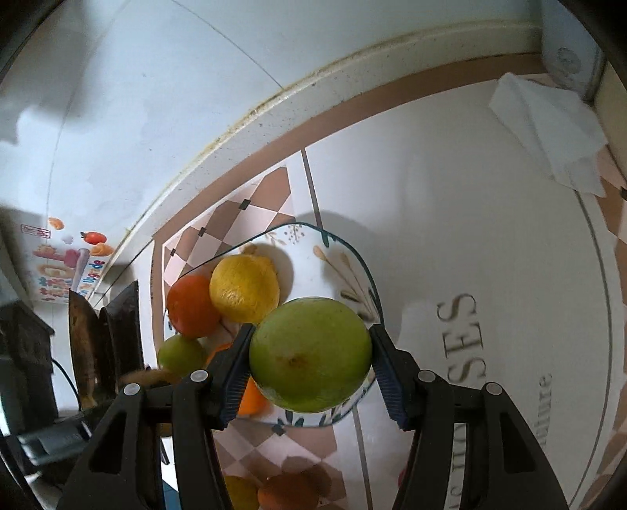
Operator: Which of point 211,206 and the green apple located at 310,353 is at the greater distance from the camera?
Robot: point 211,206
Operator: In this picture, how far from the camera is point 198,285?
Robot: about 212 mm
Operator: If you measured straight from point 198,285 to the green apple located at 310,353 with a ruler, what would you get?
Robot: about 169 mm
Operator: nearer the camera? point 189,93 or point 129,268
Robot: point 189,93
Operator: How much further away from here is point 171,322 than point 234,275?
Robot: about 43 mm
Operator: what's the real distance point 129,268 to point 180,372
Robot: about 394 mm
